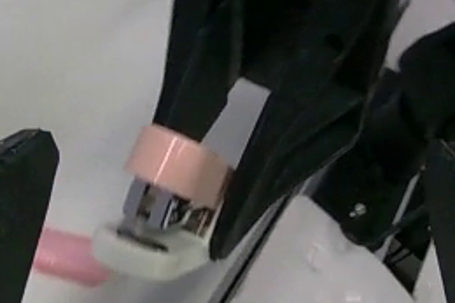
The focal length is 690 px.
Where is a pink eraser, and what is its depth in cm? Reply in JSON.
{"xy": [65, 254], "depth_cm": 41.8}
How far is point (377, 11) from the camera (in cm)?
22.3
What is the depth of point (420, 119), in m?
0.527
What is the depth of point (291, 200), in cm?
53.8
